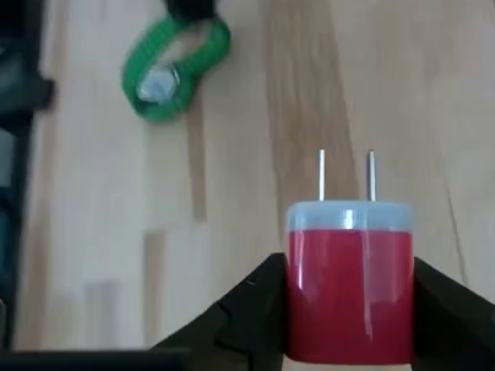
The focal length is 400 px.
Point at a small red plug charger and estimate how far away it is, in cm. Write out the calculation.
Pixel: (349, 282)
Edges: (287, 257), (411, 257)
Size in pixels = 411 - 287 = 124 px
Physical size ≈ 2.7 cm
Depth = focal length · physical size / size in pixels = 400 · 2.7 / 124 = 8.7 cm
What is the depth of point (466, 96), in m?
0.20
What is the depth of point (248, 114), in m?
0.24
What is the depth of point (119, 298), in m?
0.24
